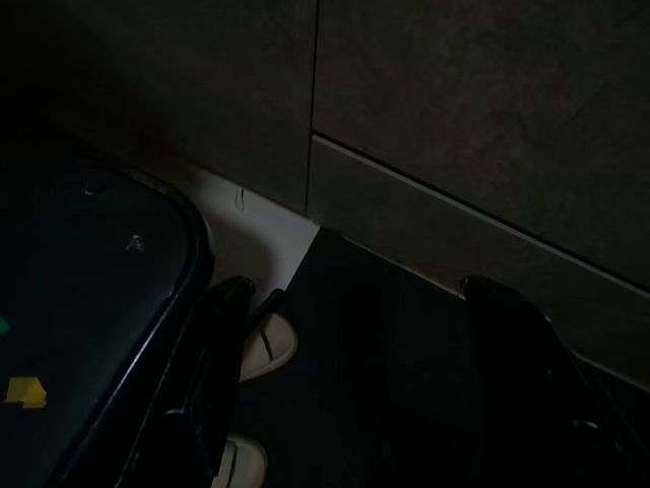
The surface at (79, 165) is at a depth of 36.1 centimetres.
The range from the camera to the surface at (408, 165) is 40.9 centimetres.
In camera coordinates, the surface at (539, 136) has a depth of 29.7 centimetres.
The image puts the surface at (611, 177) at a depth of 29.9 centimetres.
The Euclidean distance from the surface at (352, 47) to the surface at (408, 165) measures 13.9 centimetres.
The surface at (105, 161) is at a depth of 36.5 centimetres.
